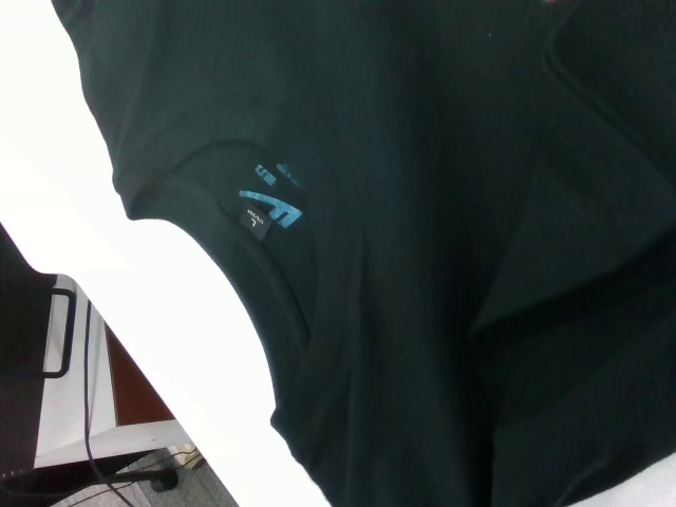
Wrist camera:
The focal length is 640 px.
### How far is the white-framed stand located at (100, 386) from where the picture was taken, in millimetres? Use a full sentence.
In this image, the depth of the white-framed stand located at (100, 386) is roughly 668 mm.

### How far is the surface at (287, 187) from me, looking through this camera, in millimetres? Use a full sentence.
The distance between the lens and the surface at (287, 187) is 281 mm.

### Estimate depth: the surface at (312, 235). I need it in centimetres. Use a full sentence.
The surface at (312, 235) sits 27.1 cm from the camera.

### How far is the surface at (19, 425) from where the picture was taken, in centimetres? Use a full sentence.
The surface at (19, 425) sits 64.9 cm from the camera.

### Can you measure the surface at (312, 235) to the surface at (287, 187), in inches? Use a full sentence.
Between the surface at (312, 235) and the surface at (287, 187), the distance is 1.0 in.

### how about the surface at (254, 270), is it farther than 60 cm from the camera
No.

